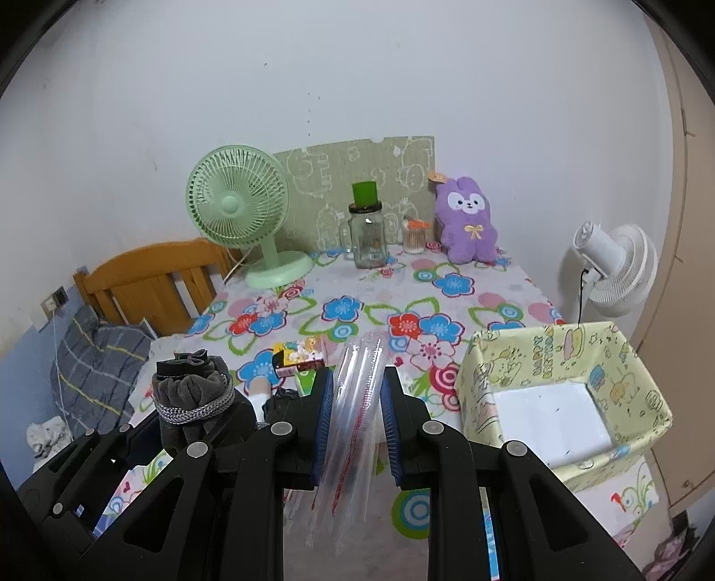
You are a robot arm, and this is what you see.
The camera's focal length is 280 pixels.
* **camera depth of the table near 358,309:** 48.2cm
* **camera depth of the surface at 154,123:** 51.4cm
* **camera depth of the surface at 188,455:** 6.0cm
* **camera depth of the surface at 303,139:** 58.1cm
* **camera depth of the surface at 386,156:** 60.0cm
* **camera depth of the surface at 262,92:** 50.5cm
